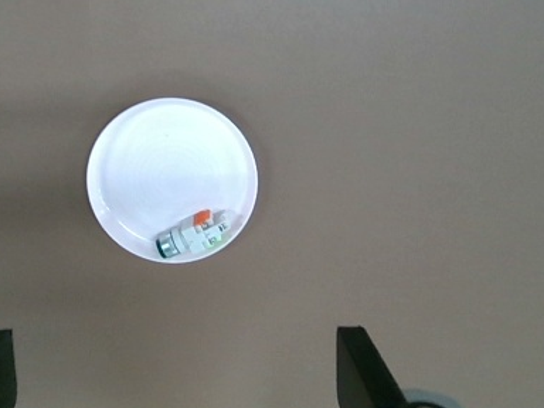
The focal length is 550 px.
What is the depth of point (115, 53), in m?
0.585
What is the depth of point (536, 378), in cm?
65.4
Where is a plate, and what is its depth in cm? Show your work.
Position in the image: (172, 159)
Edges: (87, 180), (257, 180)
Span in pixels = 257 - 87 = 170 px
Real span: about 18.5 cm
Distance = focal length * real span / span in pixels = 550 * 18.5 / 170 = 59.9 cm
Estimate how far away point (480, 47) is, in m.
0.581
